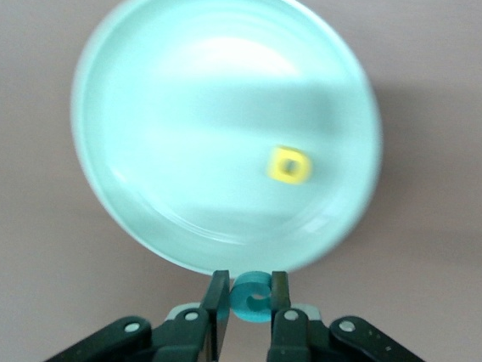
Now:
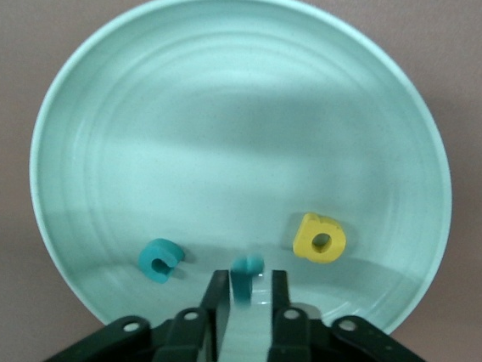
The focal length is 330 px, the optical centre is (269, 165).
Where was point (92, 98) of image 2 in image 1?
[116, 68]
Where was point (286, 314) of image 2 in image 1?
on the gripper
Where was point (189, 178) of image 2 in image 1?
[191, 126]
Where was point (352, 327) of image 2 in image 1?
on the gripper
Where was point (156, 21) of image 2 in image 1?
[157, 7]
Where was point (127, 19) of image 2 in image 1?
[136, 7]
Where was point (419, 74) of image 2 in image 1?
[357, 30]
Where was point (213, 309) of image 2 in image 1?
on the gripper
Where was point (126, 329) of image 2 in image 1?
on the gripper
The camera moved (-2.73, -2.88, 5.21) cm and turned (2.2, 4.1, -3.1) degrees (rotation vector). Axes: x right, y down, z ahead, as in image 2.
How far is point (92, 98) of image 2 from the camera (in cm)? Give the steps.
Same point in image 1: (116, 68)
Lens distortion: small
Corrected for the turn = (116, 68) rotated by (-2.2, -4.1, 3.1) degrees = (94, 69)
Parallax in y = 69 - 98 = -29 px
Pixels from centre = 69 - 165 = -96 px
Depth = (focal length * move down - pixels from centre * move ahead) / parallax = (330 * (-2.88) - (-96) * 5.21) / (-29) = (-950.4 - (-500.16)) / (-29) = -450.24 / (-29) = 15.5 cm
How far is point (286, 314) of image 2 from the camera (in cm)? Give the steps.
Same point in image 1: it moves with the camera, so can't triangulate
Depth ≈ 11.7 cm
